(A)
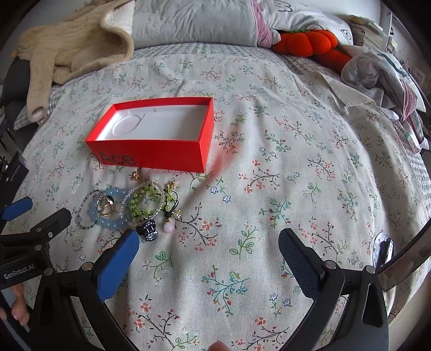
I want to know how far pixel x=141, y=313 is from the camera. ~4.5 in
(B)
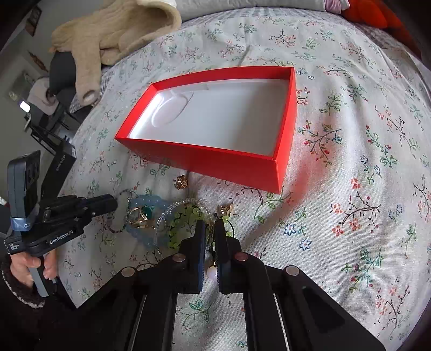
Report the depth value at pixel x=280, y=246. ~4.3 in
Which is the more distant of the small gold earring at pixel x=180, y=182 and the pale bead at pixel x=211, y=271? the small gold earring
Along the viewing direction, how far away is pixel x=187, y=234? ~5.5 in
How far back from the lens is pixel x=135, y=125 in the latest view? ~7.3 in
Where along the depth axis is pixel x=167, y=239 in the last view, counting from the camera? ~5.9 in
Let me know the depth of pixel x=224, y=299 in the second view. ~4.2 in
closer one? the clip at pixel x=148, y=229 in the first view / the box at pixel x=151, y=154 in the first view the clip
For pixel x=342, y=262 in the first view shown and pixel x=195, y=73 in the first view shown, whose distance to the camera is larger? pixel x=195, y=73 in the first view shown
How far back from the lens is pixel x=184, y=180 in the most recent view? ~6.9 in
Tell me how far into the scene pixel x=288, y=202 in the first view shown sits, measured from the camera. ~7.5 in
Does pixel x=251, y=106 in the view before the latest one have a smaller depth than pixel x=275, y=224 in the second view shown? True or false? false
